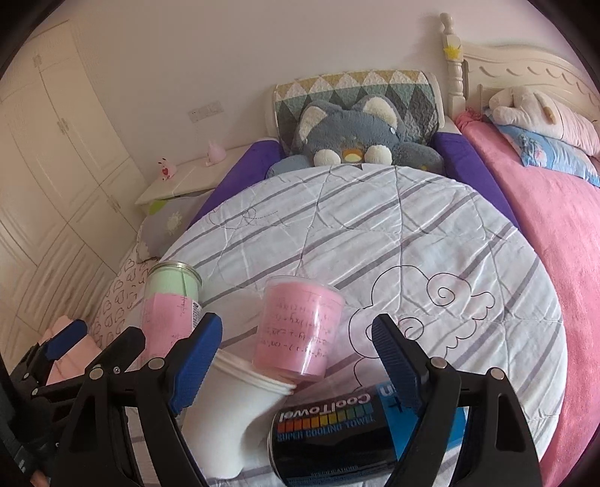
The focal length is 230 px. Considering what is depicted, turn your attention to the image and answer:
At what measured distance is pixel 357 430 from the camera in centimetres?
9.1

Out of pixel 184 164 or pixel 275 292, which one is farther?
pixel 184 164

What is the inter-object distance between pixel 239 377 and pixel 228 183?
2.331ft

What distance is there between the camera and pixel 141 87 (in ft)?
3.129

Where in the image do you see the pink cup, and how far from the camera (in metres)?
(300, 330), 0.149 metres

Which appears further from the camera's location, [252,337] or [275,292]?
[252,337]

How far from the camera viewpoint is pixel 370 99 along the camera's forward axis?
2.139 ft

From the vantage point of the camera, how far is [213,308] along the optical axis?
0.242 meters

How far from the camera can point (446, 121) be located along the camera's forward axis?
27.21 inches

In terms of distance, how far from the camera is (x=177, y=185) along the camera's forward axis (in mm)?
1191

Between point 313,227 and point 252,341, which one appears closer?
point 252,341

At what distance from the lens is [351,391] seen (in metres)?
0.155

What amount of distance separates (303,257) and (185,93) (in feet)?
4.517

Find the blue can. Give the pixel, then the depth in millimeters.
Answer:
(338, 438), 91 millimeters

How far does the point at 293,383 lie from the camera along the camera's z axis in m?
0.140

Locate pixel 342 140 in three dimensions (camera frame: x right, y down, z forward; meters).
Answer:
(0.159, -0.398, 0.711)

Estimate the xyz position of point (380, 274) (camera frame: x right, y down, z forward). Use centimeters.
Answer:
(8.2, 1.7, 21.3)

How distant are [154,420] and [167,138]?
1741 millimetres

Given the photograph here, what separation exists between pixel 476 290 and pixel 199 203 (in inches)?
41.07

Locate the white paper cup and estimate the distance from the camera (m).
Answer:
(233,408), 0.117 m
